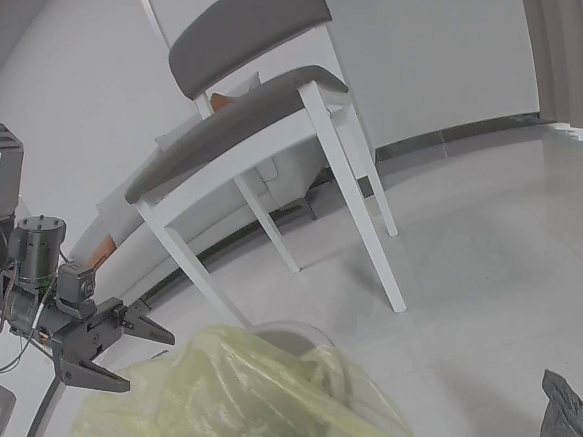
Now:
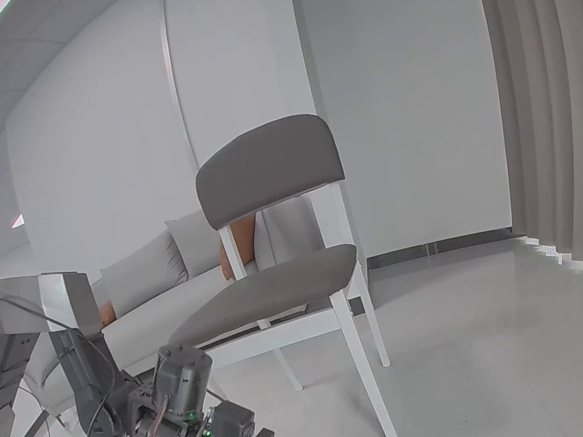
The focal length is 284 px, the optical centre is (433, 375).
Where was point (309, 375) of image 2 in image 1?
[309, 257]
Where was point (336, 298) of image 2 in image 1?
[310, 94]
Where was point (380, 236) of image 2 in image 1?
[388, 125]
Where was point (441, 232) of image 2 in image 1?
[459, 117]
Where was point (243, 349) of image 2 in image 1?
[205, 182]
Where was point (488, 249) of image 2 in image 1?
[512, 135]
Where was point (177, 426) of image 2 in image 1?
moved
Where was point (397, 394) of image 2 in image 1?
[404, 259]
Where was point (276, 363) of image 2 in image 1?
[275, 254]
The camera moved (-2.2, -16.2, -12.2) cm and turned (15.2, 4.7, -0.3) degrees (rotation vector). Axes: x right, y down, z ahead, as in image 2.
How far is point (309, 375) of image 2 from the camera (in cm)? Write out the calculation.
Match in image 1: (309, 257)
Lens distortion: too large to triangulate
Depth by eye ≈ 103.8 cm
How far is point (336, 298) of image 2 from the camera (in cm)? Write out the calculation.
Match in image 1: (310, 94)
Lens distortion: too large to triangulate
Depth by eye ≈ 45.5 cm
